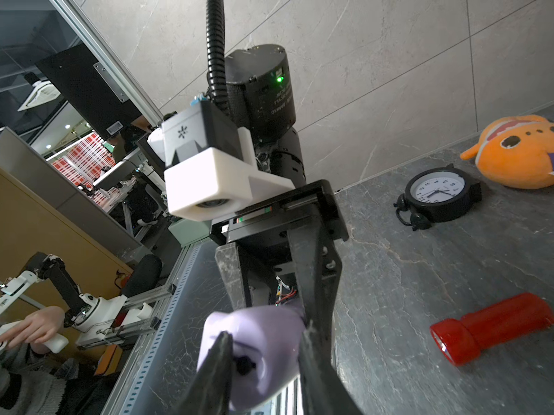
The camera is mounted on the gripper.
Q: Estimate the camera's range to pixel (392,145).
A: 660 mm
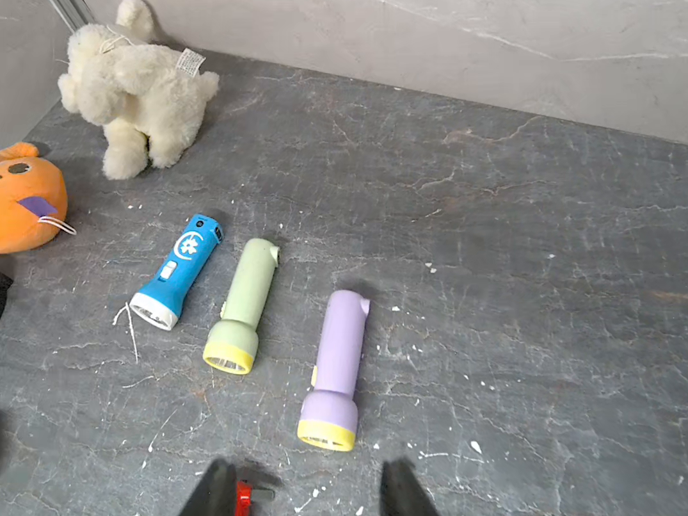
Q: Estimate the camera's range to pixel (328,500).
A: 350 mm
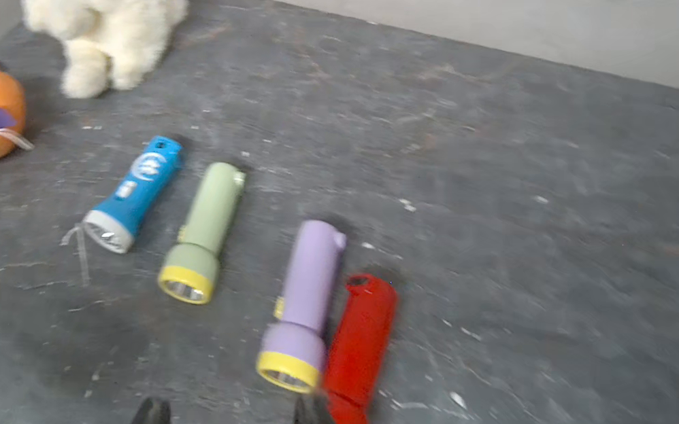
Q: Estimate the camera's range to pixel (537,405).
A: 362 mm
